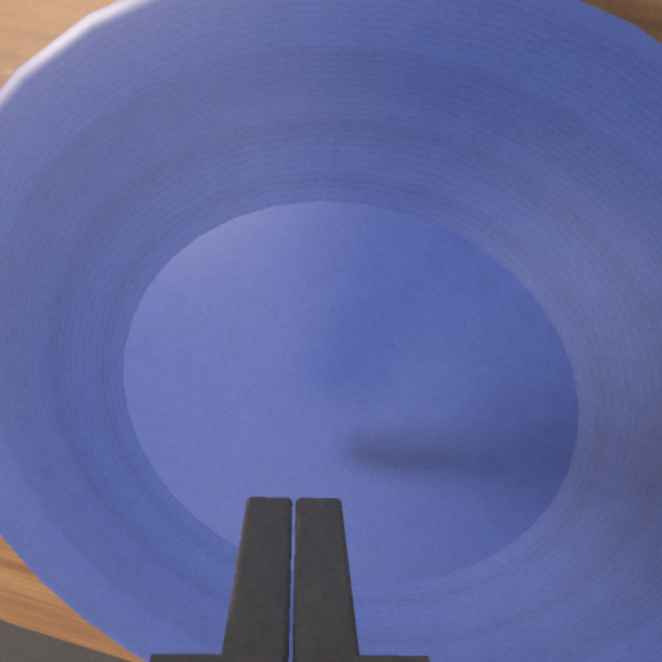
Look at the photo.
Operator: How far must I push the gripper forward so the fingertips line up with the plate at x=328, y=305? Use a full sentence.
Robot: Depth-wise, along the approach, the plate lies in front of the fingers by 1.9 cm.
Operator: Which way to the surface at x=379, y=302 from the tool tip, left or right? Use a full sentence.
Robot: Relative to the end effector, the surface at x=379, y=302 falls on the right.
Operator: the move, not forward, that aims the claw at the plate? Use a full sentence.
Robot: The lateral and vertical move bringing the gripper in line with the plate is 0.9 cm right and 4.9 cm up.
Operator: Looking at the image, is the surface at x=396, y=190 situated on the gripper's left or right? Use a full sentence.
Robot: The surface at x=396, y=190 is positioned to the gripper's right.
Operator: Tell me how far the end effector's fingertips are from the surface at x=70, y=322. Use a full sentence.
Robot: The surface at x=70, y=322 is located 8.1 cm from the end effector's fingertips.
